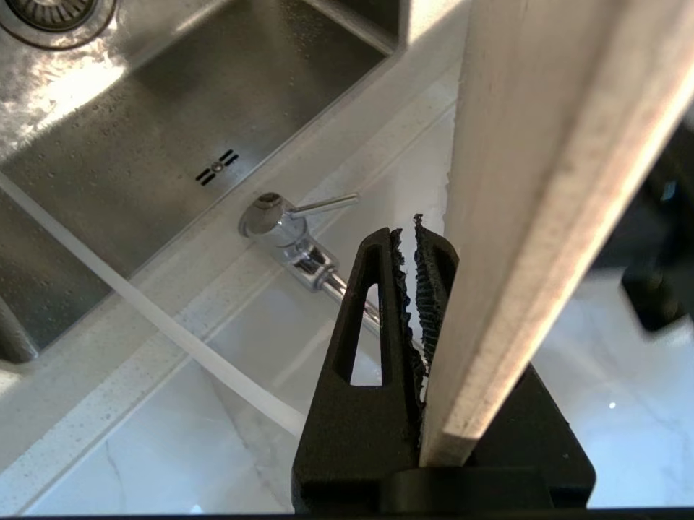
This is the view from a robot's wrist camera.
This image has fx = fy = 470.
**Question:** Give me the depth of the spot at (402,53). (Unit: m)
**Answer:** 0.571 metres

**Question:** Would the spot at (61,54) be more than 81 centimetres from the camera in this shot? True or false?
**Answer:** false

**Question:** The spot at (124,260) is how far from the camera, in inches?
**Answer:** 18.6 inches

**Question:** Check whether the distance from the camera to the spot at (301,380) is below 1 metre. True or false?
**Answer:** true

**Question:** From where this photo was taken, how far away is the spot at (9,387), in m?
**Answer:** 0.417 metres

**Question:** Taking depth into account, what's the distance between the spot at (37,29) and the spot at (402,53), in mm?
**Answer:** 378 millimetres

